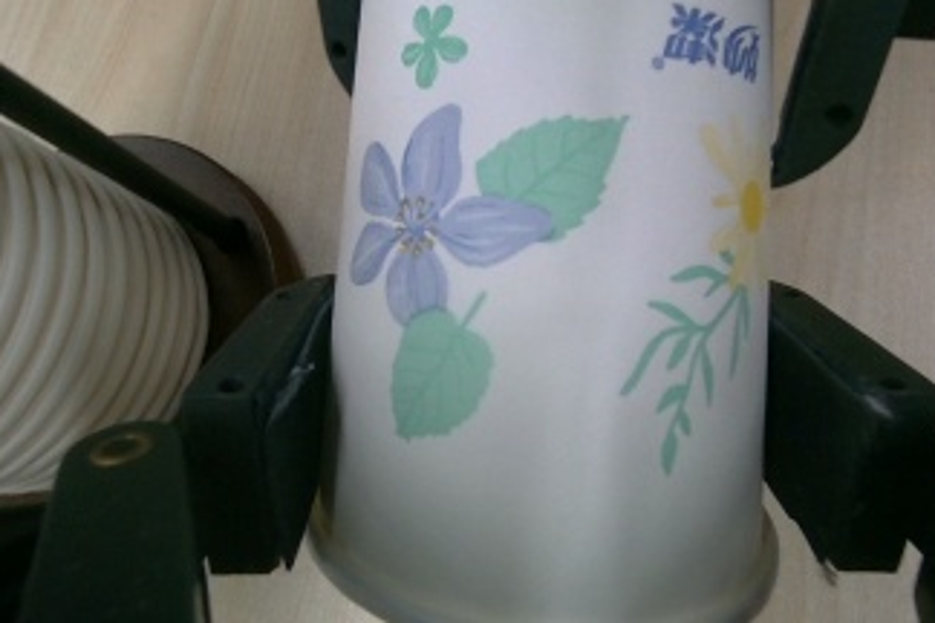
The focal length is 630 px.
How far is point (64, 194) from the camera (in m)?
0.11
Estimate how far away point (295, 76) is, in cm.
17.4
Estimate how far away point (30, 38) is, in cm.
19.6
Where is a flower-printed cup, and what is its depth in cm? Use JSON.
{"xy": [541, 494], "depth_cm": 5.0}
